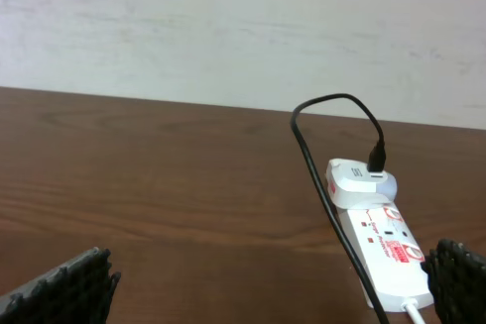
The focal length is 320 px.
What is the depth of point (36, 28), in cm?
53.3
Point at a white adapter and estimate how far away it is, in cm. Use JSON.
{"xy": [361, 190], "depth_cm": 34.2}
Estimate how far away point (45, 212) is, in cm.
33.3
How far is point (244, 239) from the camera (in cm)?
32.9
